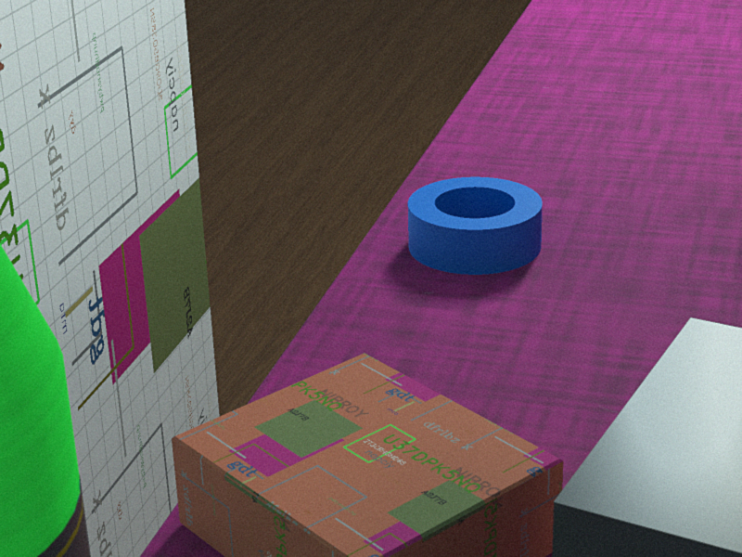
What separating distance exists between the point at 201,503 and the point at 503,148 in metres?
0.324

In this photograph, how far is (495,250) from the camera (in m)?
0.574

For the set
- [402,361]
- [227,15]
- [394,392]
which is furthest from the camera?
[227,15]

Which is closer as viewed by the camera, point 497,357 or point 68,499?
point 68,499

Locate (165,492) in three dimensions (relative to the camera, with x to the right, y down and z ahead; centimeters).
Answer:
(-18.0, 18.7, 131.0)

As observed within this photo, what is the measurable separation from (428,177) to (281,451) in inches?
10.88

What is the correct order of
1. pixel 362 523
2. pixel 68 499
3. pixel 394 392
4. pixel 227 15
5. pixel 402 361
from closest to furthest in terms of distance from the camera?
pixel 68 499 → pixel 362 523 → pixel 394 392 → pixel 402 361 → pixel 227 15

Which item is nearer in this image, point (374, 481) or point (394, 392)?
point (374, 481)

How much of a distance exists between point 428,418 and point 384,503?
0.144ft

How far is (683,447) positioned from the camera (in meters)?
0.312

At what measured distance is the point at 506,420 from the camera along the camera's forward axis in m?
0.481

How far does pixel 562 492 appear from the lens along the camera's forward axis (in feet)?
0.979

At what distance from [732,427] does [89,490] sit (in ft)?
2.963

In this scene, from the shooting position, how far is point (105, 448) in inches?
46.52

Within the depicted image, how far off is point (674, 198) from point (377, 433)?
0.873 feet

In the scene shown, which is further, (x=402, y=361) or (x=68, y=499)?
(x=402, y=361)

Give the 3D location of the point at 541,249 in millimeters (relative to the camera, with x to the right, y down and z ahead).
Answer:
(68, -12, 597)

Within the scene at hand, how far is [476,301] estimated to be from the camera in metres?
0.557

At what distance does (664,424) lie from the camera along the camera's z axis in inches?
12.60

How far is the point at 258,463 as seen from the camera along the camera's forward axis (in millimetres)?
407

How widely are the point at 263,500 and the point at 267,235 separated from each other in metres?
2.407

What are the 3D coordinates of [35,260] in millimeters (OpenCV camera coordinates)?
(-233, -13, 1042)

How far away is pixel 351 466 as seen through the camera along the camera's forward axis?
0.405 m
